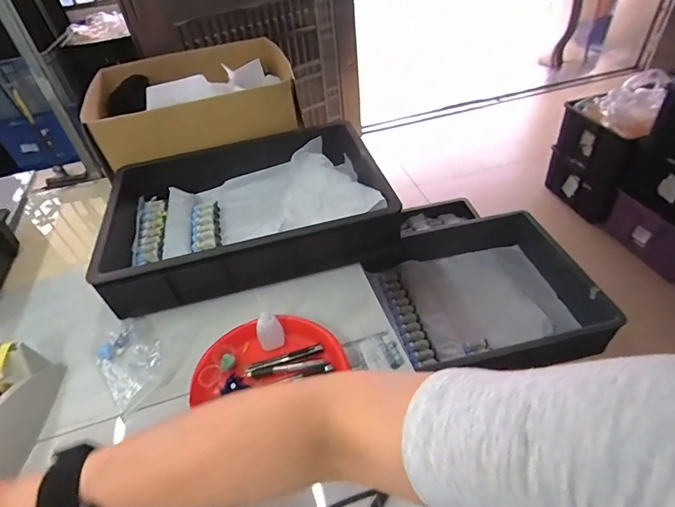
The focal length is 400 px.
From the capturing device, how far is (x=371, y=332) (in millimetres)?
707

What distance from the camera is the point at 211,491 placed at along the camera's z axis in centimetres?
24.3

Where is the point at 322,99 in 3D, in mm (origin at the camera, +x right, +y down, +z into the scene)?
(-88, -921, 2393)

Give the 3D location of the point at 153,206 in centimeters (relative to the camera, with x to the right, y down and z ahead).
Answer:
(-46.2, -11.8, 100.6)

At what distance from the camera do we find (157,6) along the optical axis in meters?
1.643

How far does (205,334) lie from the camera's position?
29.35 inches

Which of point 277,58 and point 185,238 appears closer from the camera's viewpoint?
point 185,238

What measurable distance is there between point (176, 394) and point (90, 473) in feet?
1.522

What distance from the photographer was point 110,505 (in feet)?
0.761

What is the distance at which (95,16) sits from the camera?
1.987 m

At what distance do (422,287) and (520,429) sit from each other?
89.3 centimetres

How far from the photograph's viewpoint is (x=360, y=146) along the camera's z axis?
0.941m

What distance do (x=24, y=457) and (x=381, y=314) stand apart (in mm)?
595

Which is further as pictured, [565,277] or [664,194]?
[664,194]

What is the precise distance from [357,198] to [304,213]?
0.406 feet

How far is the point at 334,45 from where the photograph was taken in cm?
224.6

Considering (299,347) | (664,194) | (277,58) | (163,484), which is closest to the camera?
(163,484)

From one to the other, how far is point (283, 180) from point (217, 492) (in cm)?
79.0

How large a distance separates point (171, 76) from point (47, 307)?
66.2cm

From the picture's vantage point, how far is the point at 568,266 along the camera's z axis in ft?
3.189

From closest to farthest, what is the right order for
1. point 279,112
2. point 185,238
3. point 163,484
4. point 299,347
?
1. point 163,484
2. point 299,347
3. point 185,238
4. point 279,112

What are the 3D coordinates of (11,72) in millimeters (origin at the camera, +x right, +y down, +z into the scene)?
(-1261, -700, 1546)

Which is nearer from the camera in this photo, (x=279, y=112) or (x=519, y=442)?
(x=519, y=442)
